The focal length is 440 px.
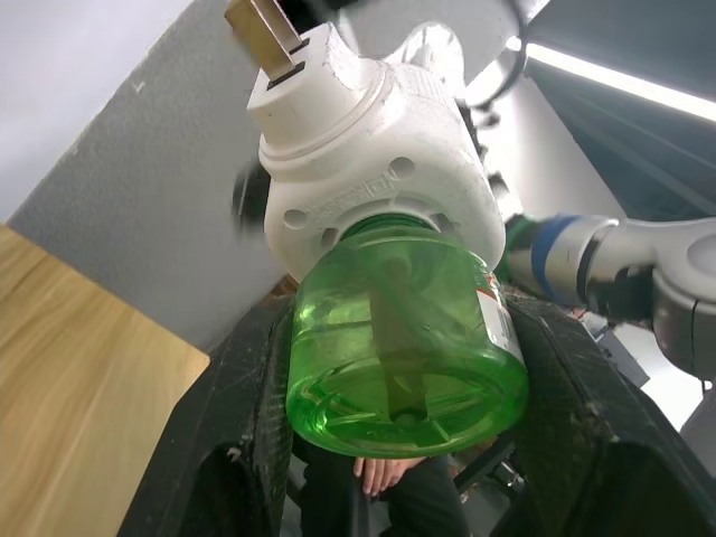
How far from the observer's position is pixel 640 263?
263mm

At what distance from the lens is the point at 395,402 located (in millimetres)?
74

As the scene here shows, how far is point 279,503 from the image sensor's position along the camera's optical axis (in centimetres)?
7.1

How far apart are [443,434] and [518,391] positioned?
0.056 feet

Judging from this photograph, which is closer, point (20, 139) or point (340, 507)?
point (20, 139)

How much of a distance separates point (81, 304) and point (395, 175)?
0.45 m

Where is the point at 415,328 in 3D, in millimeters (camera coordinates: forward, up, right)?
(69, -10, 9)

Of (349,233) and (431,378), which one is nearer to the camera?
(431,378)

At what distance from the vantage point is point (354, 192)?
9.8 cm

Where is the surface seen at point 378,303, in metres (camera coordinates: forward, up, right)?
(0.074, -0.007, 0.004)

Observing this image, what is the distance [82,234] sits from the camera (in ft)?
2.20

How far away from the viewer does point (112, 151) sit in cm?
63.3

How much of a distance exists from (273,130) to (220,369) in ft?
0.17

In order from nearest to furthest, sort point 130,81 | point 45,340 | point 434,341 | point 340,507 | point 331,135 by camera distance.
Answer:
point 434,341
point 331,135
point 45,340
point 130,81
point 340,507

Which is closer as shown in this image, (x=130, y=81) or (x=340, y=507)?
(x=130, y=81)

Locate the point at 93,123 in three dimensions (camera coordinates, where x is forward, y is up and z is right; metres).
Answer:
(0.601, 0.187, -0.357)

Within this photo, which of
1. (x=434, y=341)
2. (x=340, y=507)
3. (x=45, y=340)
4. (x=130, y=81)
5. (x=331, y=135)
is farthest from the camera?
(x=340, y=507)

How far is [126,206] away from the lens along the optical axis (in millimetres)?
692

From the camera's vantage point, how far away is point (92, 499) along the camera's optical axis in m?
0.28

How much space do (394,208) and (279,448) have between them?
0.180 feet

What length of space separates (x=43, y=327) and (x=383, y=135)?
1.311ft

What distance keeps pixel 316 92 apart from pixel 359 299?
44mm

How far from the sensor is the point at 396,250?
8.2 cm
